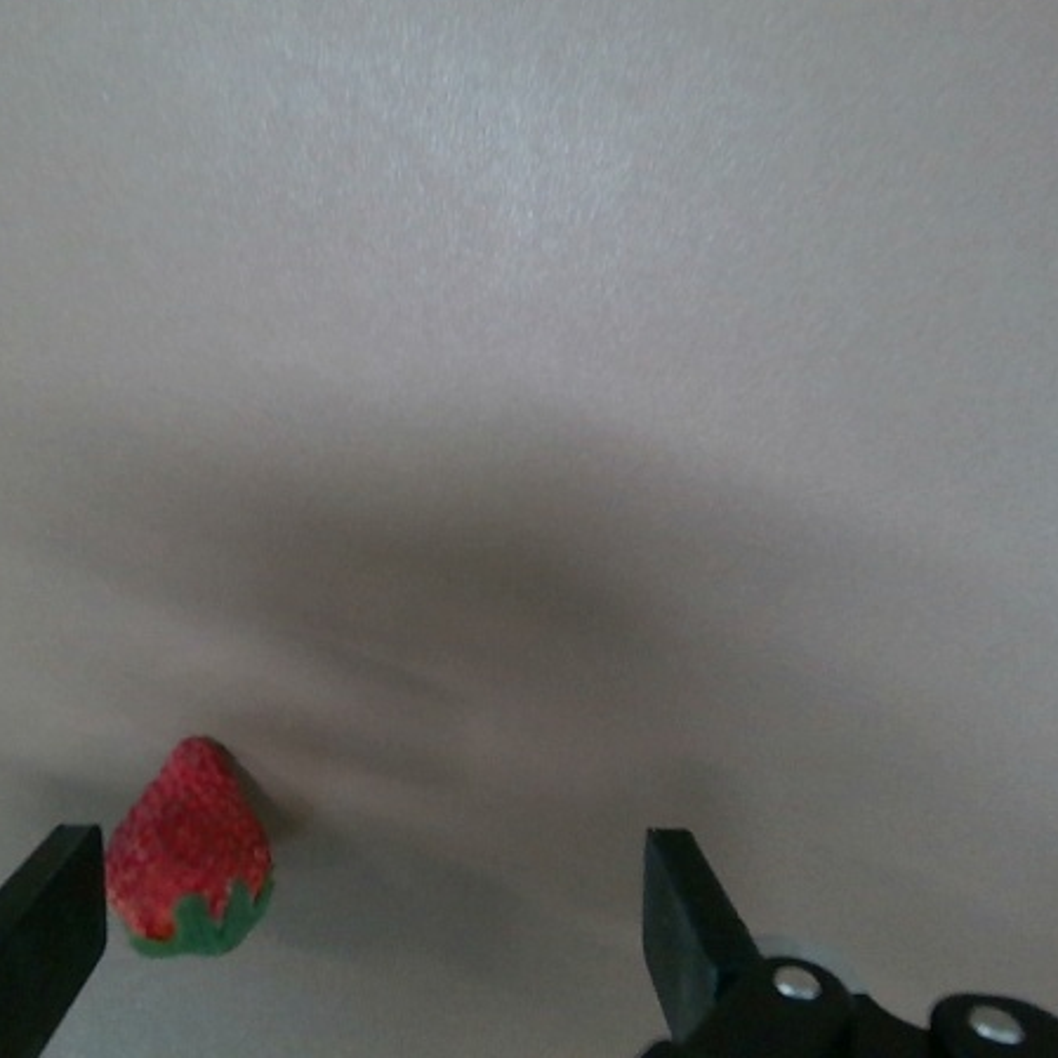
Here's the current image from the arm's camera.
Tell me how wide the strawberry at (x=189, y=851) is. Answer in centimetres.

3.2 cm.

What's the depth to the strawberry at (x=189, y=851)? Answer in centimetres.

16.7 cm.

